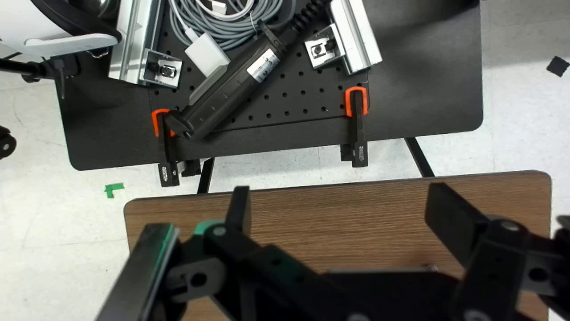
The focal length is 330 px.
- Find the depth of the point at <328, 16>.
- Roughly 43.1 cm.
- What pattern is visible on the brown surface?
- The brown surface displays a wood-grain pattern of fine streaks.
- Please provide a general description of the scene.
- The photo looks down on a black table holding a perforated dark board, metal rails, a bundle of grey cable and a black handheld device. Clamps with orange parts grip the front edge of the table, and a separate wood-grain surface stands nearby on a pale floor. Dark gripper parts extend into the lower portion of the view.
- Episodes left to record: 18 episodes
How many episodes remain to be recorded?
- There are 18 episodes left to record.
- Which object has the greater depth, the perforated plate seen at <294, 104> or the point at <361, 179>?
- The point at <361, 179> is further away.
- Which is closest to the camera between the point at <109, 149> and the point at <513, 241>?
- Looks like the point at <513, 241>.
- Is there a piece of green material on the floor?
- Yes, a small piece of green material is on the pale floor.
